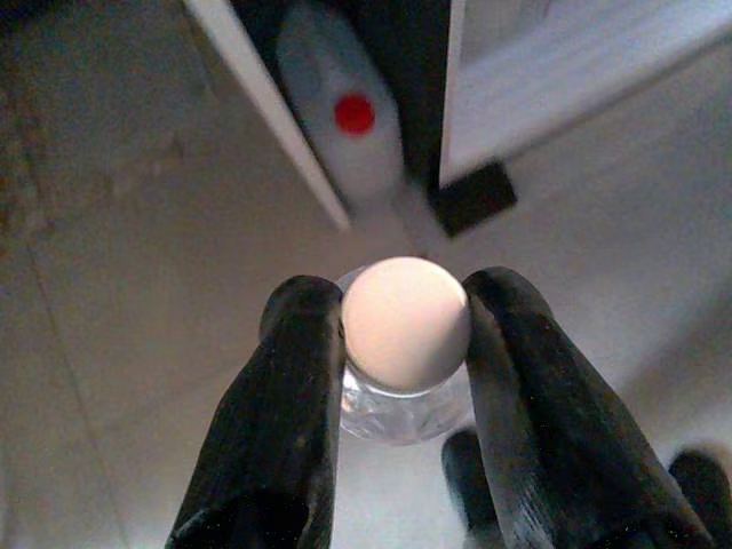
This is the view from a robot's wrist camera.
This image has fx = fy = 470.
how about the spot at 651,119, is it farther than 300 mm from the camera
(yes/no)
yes
Identify whichever of the spot at 422,293 and the spot at 536,227 lies farther from the camera.
the spot at 536,227
Which is further off, the spot at 146,180 or the spot at 661,260?
the spot at 146,180
Does the gap between the lens and the spot at 579,237 exceed 1000 mm? (yes/no)
no
Give me the range from the camera to the spot at 618,85.
612 mm
What's the as-the-crow-flies distance from the spot at 579,237 to the spot at 422,293?
631 mm
Tell me the distance between the spot at 661,260 and the spot at 651,119.
207 mm
